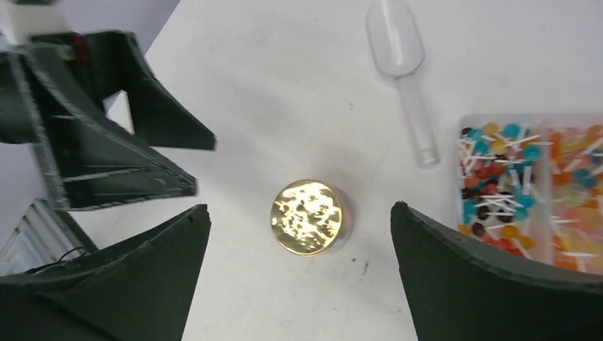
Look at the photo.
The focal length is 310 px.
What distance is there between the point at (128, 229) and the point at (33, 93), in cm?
40.8
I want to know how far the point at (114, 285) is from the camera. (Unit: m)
0.075
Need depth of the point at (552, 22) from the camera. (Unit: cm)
36.0
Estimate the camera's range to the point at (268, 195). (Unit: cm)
43.4
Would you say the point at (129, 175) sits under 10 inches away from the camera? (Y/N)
Y
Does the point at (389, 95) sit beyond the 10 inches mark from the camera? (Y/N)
Y
